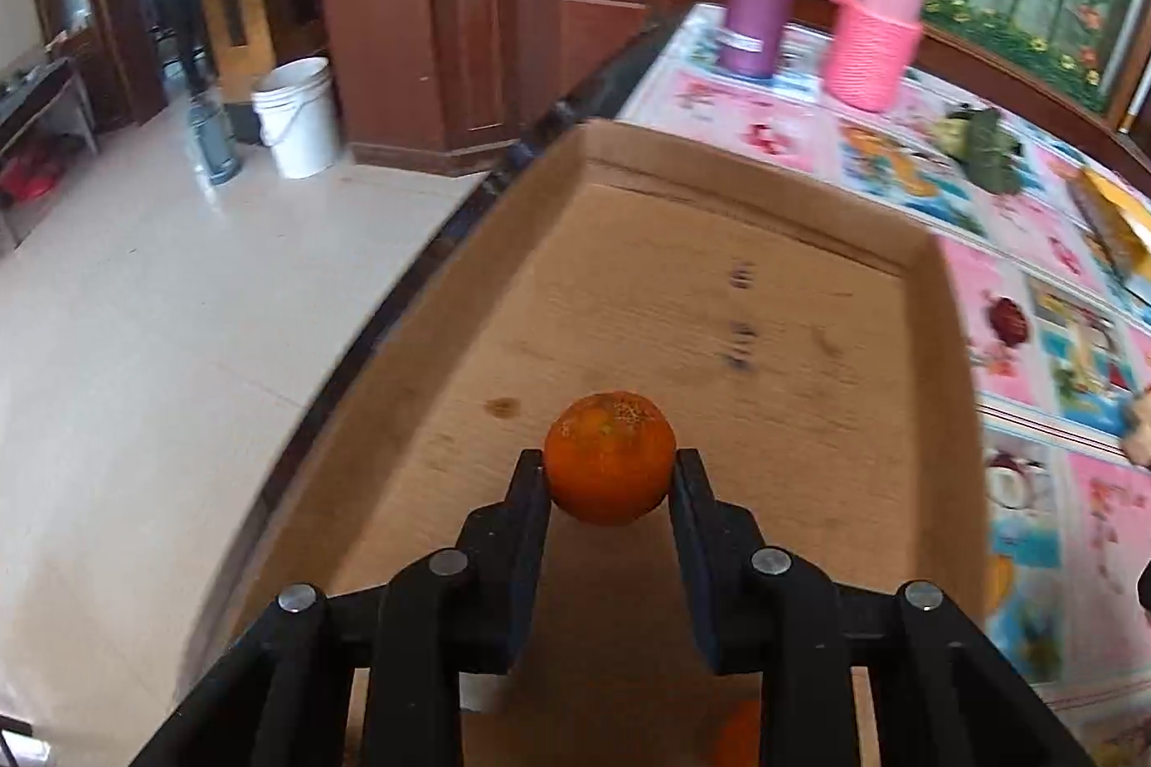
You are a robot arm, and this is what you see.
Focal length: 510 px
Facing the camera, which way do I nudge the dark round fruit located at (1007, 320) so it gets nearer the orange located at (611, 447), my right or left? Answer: right
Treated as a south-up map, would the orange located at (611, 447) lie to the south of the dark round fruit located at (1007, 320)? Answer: no
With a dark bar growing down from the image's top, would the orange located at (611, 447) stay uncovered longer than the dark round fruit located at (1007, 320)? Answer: yes
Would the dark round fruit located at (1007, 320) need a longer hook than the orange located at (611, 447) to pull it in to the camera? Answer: yes
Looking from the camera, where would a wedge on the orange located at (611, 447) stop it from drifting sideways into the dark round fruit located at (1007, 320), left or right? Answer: right
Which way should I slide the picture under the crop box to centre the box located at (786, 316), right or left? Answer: left
